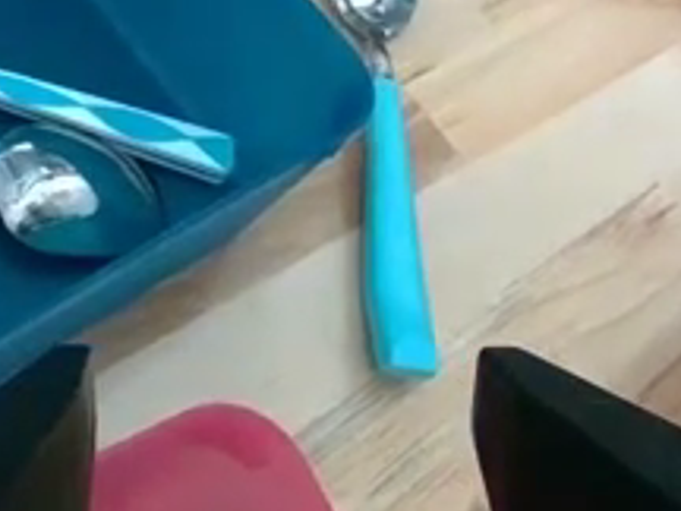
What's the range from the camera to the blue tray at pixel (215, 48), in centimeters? approx. 32.9 centimeters
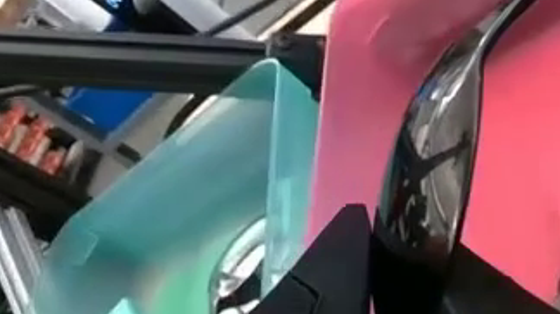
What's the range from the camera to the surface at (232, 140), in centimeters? approx. 27.5 centimeters
